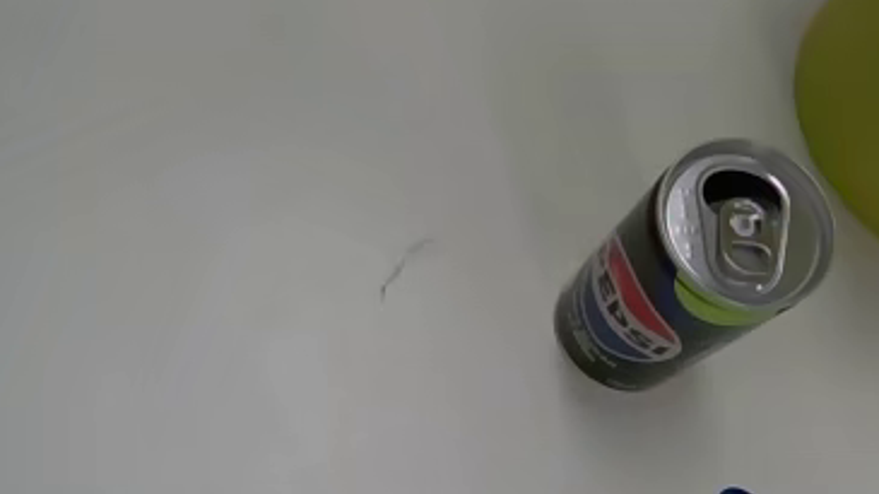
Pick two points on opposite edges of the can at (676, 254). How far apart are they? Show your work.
Actual size ~ 4.7 cm
Edges: (633, 211), (751, 328)
Apparent size = sqrt((751 - 633)**2 + (328 - 211)**2) = 166 px
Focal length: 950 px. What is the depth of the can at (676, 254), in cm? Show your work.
Depth = focal length * actual size / apparent size = 950 * 4.7 / 166 = 26.9 cm
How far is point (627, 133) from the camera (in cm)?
38.6
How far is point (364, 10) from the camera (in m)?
0.39
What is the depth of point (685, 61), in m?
0.40
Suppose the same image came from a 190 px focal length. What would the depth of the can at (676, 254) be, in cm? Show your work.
Depth = focal length * actual size / apparent size = 190 * 4.7 / 166 = 5.4 cm
